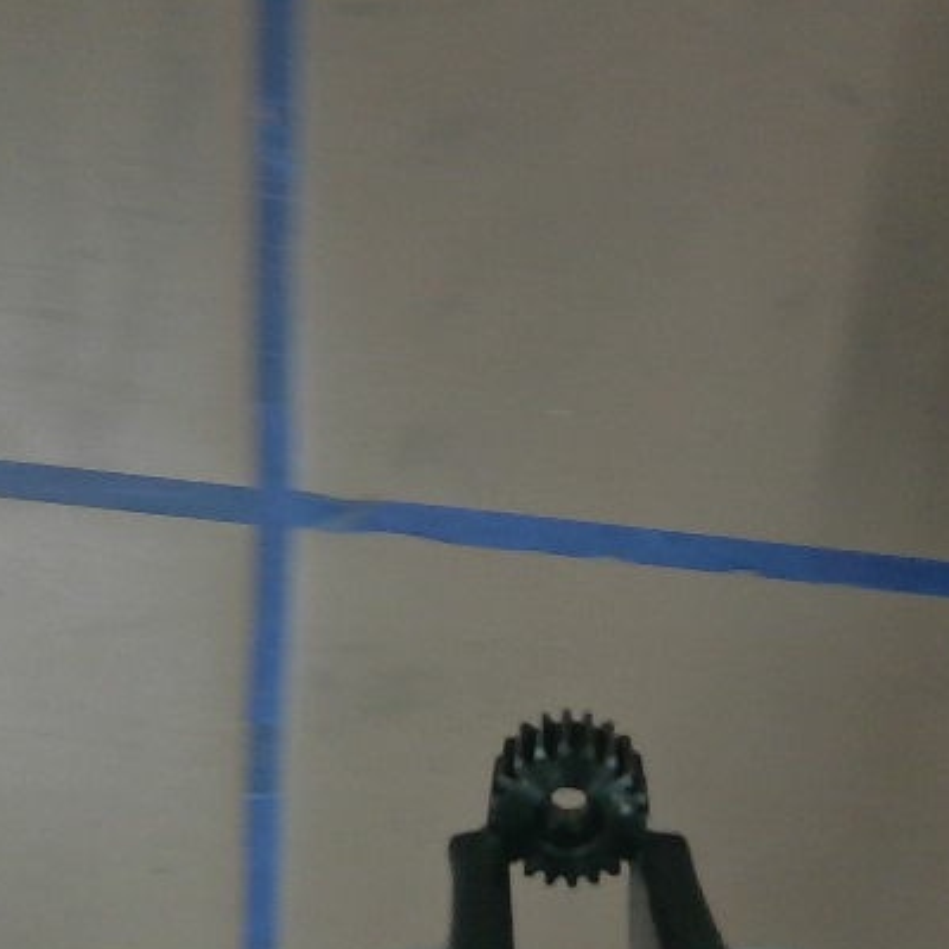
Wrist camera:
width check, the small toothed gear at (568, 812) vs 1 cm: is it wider Yes.
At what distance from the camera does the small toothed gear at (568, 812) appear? Depth: 16 cm.
